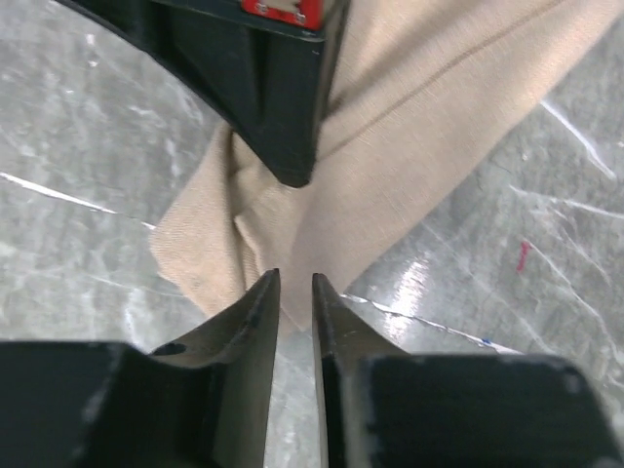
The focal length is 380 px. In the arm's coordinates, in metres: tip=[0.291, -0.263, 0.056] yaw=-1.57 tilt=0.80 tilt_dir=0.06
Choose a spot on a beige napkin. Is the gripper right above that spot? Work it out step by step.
Beige napkin: at (439, 75)
Spot straight below the gripper: (304, 265)
Gap right in the image ≈ 0.060 m
Gap up in the image ≈ 0.087 m
Image right, in the arm's axes = (cos(yaw), sin(yaw)) = (cos(-1.57), sin(-1.57)) = (0.001, -1.000)
Image up, in the arm's axes = (-sin(yaw), cos(yaw)) = (1.000, 0.001)
Move = gap right × image right + gap up × image up = 0.060 × (0.001, -1.000) + 0.087 × (1.000, 0.001) = (0.087, -0.060) m
Target = tip + move = (0.291, -0.263) + (0.087, -0.060) = (0.378, -0.323) m
Distance to move = √(0.087² + (-0.060)²) = 0.106 m
Lined up (within 0.02 m)? 0.106 ≥ 0.02, so no
